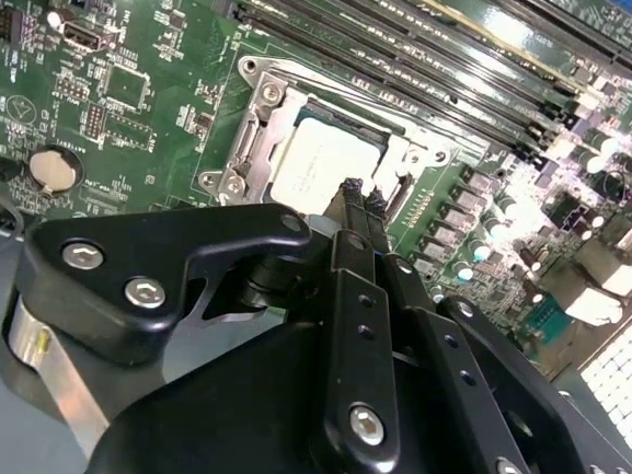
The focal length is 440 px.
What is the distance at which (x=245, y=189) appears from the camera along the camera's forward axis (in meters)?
0.203

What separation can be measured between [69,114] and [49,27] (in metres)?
0.034

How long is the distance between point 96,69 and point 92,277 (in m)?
0.148

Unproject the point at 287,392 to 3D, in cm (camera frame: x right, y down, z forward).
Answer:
(-0.5, 2.5, 7.1)

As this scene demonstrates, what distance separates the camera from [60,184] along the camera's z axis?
0.661ft

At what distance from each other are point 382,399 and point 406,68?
150 millimetres

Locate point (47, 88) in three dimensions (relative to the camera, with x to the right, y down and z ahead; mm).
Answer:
(-115, -64, 186)

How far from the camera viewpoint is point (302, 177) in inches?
7.80

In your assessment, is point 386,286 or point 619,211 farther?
point 619,211

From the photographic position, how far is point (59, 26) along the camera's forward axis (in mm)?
163

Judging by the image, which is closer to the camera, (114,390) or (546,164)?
(114,390)

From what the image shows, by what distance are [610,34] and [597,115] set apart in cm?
3.4

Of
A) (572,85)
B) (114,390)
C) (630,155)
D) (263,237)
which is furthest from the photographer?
(630,155)

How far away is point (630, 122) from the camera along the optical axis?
0.195m

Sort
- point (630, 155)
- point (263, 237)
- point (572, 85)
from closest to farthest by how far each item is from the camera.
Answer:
point (263, 237) < point (572, 85) < point (630, 155)

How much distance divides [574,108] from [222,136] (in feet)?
0.498

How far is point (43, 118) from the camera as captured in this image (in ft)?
0.631

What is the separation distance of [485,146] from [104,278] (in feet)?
0.585

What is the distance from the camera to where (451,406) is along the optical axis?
0.244 ft

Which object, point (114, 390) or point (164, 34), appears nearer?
point (114, 390)

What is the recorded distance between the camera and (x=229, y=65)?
7.15 inches

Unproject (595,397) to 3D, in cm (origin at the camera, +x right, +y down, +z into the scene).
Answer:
(13.8, 8.0, 21.0)

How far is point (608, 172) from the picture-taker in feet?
0.673
